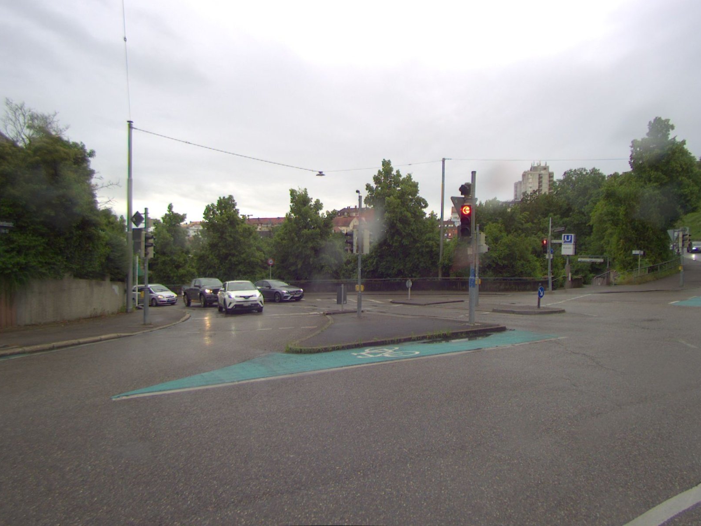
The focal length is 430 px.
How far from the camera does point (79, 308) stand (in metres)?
16.0

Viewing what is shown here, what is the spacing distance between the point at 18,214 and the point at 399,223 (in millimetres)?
24547

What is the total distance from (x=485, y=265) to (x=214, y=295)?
1821 centimetres

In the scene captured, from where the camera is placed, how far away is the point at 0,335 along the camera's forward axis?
10333 mm

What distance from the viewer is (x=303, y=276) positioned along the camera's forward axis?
4057cm

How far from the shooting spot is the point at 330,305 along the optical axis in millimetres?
20077

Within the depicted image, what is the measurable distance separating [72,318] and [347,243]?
10.2 m

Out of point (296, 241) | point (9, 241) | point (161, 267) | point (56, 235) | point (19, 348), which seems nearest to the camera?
point (19, 348)

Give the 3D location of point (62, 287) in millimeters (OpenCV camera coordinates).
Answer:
(-10247, 835, 15047)

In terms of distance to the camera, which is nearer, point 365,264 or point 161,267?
point 365,264

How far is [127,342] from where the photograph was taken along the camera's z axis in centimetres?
980

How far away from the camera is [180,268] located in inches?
1860

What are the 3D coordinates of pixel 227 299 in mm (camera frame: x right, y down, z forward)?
(-5684, 1626, 19760)

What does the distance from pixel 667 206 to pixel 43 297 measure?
4036cm

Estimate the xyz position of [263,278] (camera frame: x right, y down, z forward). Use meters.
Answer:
(-8.32, 1.47, 40.66)

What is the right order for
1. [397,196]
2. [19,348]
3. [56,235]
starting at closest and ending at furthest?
[19,348], [56,235], [397,196]

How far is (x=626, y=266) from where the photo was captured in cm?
3131

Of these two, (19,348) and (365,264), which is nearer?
(19,348)

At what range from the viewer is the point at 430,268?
33223 millimetres

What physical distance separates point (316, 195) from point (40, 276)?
94.4ft

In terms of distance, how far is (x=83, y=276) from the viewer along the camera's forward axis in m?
16.4

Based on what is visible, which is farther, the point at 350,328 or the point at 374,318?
the point at 374,318

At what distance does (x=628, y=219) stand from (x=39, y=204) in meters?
35.4
